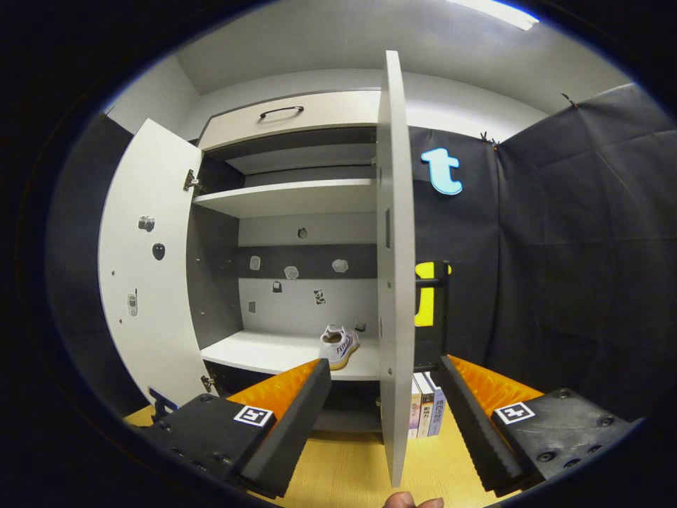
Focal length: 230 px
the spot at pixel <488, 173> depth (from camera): 39 in
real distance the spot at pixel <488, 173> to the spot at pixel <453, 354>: 45 in
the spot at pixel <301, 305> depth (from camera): 29 in
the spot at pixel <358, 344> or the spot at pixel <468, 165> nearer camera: The spot at pixel <358, 344>
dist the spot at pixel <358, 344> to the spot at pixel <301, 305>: 10 in
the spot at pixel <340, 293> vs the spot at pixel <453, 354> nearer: The spot at pixel <340, 293>
